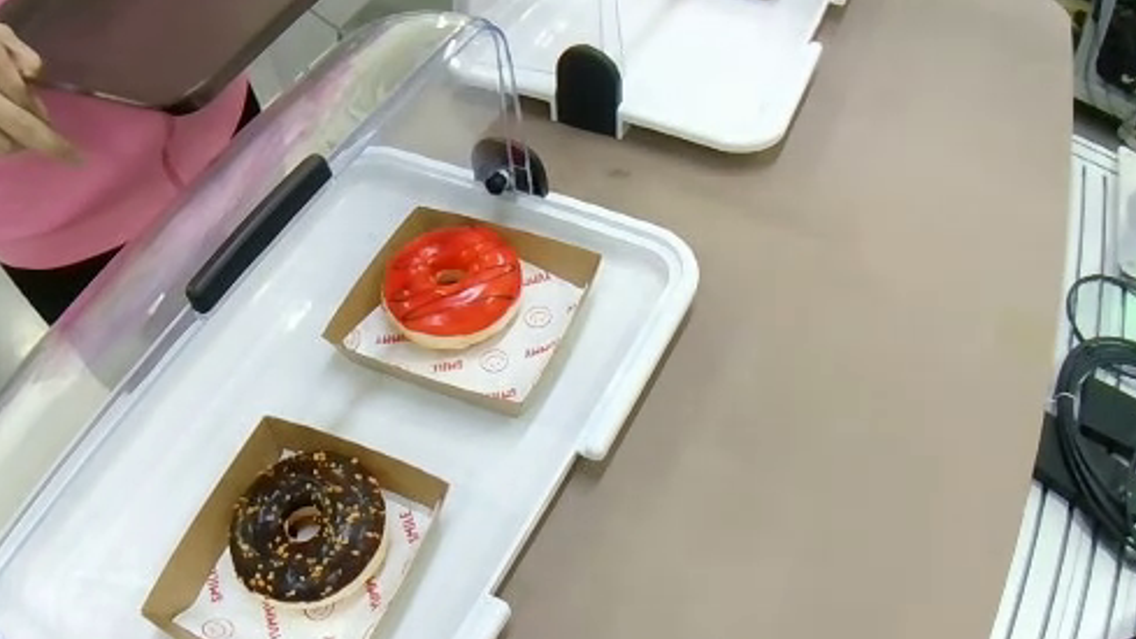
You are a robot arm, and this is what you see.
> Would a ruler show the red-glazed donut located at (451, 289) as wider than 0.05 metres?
yes
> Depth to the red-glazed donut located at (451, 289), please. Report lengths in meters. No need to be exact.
roughly 0.53 metres
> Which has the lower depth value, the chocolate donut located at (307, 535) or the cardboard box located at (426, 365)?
the chocolate donut
